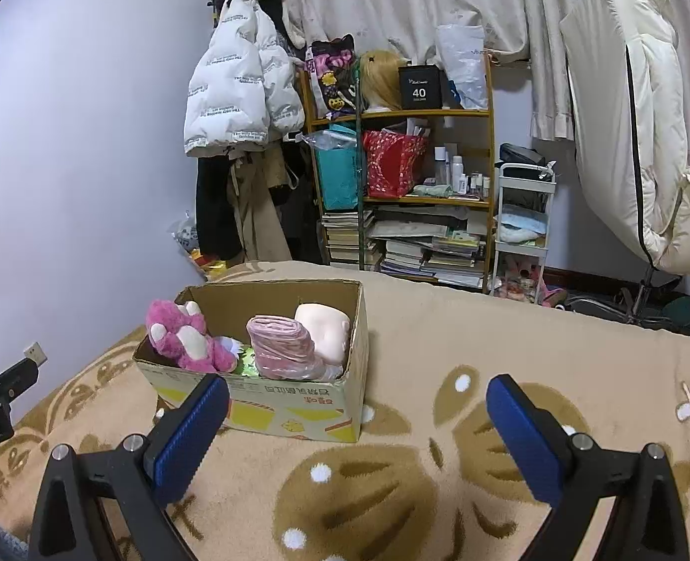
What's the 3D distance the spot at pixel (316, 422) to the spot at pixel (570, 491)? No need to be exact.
About 10 inches
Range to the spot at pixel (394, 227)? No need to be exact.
About 46 inches
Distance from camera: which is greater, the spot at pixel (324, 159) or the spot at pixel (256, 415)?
The spot at pixel (324, 159)
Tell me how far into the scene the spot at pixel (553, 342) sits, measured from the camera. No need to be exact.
About 14 inches
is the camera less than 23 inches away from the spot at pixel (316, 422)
Yes
